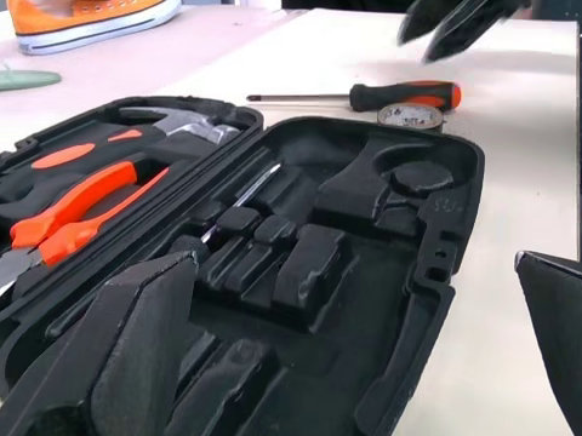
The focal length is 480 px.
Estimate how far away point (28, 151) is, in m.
0.30
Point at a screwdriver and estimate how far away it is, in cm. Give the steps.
Location: (435, 93)
Endpoints: (247, 96), (461, 96)
Size in pixels = 461 - 247 = 214 px
Actual size ≈ 18.0 cm
Depth = focal length × actual size / size in pixels = 480 × 18.0 / 214 = 40.4 cm
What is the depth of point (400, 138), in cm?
29.8
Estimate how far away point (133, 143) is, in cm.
30.4
